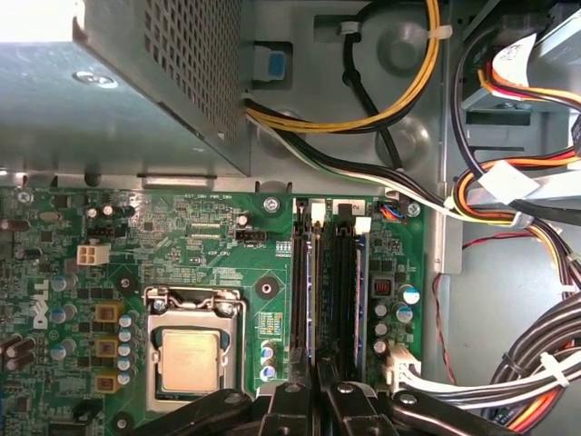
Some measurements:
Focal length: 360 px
Suppose the image is cut in two down the middle and only the left piece is saved. Is the dull silver metal lid in the saved piece?
Answer:
yes
Facing the same way as the lens, would the dull silver metal lid be off to your right or left?
Answer:
left
